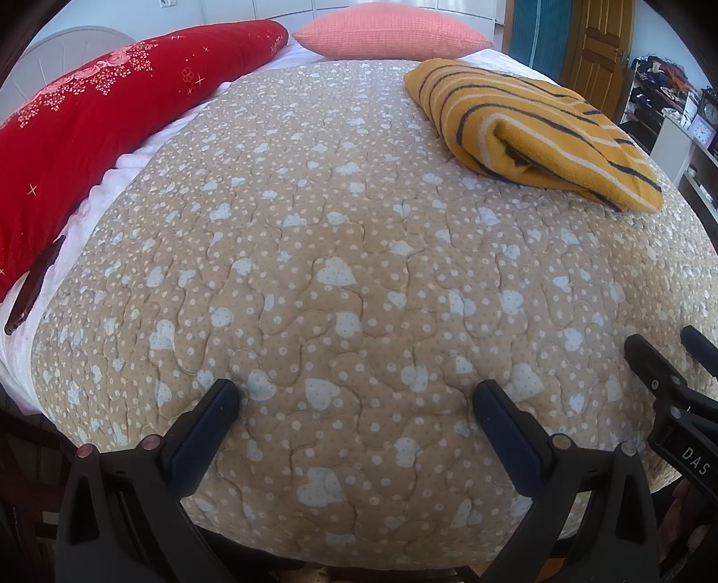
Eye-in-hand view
In terms of depth, which comes first from the camera: the beige heart-print quilt seen at 337,251 or the spot at 511,494?

the spot at 511,494

How far is the spot at 264,398 from where the picture was taken, in millimeters?

95 mm

What's the range from the camera to the spot at 125,262, in millimeters?

141 mm

Not the pixel distance, the real one: how far is the beige heart-print quilt seen at 337,251 from the spot at 125,262, in millimeters?

151 mm

depth from camera for the spot at 581,248
I need it in millimeters.

127 mm

The spot at 354,108 — depth, in millimeters?

247 mm

Let me know whether the spot at 514,338 is farther from the camera than 150 mm. Return a boolean.

false

How far away from the viewer does the spot at 346,167 sit, in millimeters?

177 mm

